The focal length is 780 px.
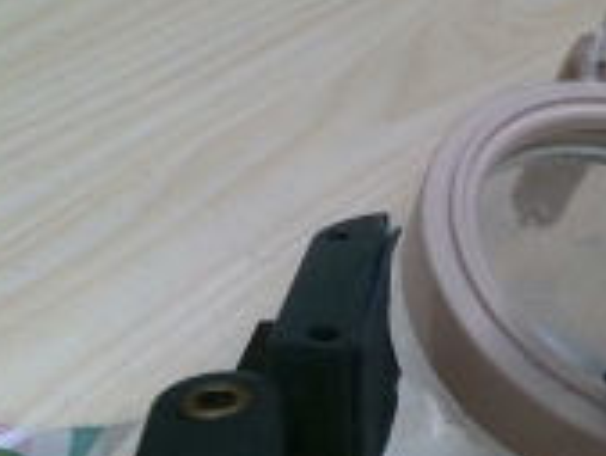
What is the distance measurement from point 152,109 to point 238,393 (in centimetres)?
20.2

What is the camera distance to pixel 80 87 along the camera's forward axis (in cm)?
26.6

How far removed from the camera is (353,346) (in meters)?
0.076

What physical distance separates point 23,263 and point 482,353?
0.507ft

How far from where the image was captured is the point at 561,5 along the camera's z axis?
0.324 metres

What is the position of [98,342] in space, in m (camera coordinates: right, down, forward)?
(-0.051, 0.030, 0.210)

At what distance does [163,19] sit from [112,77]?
34 mm

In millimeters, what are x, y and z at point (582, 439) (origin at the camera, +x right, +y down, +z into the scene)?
(36, 28, 95)

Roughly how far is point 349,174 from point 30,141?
0.310 ft

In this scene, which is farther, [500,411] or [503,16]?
[503,16]

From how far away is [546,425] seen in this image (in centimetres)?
9.7

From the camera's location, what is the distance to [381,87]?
0.280 metres

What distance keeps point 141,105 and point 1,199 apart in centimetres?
5.3

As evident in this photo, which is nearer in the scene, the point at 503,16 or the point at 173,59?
the point at 173,59

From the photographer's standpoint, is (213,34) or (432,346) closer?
(432,346)

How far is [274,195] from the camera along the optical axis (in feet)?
0.805

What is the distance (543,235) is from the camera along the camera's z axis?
0.152 metres

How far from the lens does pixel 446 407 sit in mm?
109

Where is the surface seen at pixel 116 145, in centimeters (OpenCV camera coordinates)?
(-5.4, -2.4, 25.2)

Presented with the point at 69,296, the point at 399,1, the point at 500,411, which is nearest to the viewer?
the point at 500,411

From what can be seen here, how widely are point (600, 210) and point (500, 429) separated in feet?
0.214

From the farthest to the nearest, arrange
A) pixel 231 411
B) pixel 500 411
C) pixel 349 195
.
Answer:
pixel 349 195 > pixel 500 411 > pixel 231 411

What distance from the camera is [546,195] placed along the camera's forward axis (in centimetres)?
15.0
